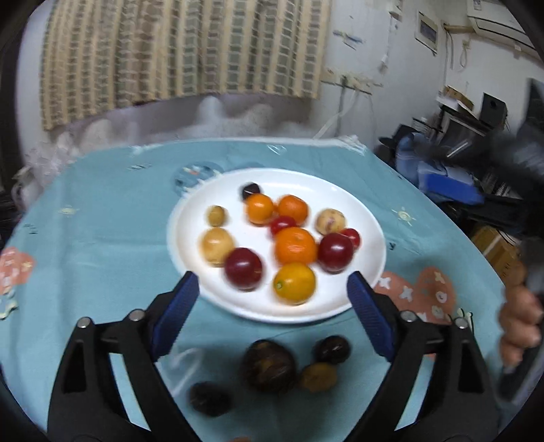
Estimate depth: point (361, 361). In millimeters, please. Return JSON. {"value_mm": 139}
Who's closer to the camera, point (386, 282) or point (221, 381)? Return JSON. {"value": "point (221, 381)"}
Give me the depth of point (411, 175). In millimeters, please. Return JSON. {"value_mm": 840}
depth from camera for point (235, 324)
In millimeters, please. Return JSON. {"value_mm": 164}
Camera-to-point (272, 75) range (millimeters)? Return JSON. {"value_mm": 699}
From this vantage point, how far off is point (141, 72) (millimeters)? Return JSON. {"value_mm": 550}
